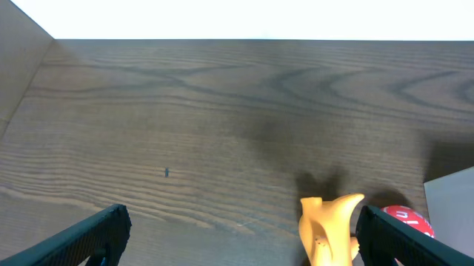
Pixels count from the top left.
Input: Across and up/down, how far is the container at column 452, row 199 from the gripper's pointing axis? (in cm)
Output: right: 24.3 and down: 11.5
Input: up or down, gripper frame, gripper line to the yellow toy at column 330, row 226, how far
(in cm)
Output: down: 14.2
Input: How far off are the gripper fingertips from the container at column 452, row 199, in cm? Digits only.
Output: 30.2
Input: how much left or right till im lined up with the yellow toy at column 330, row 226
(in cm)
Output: right: 10.5
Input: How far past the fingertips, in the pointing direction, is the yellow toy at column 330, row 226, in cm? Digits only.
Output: 12.6
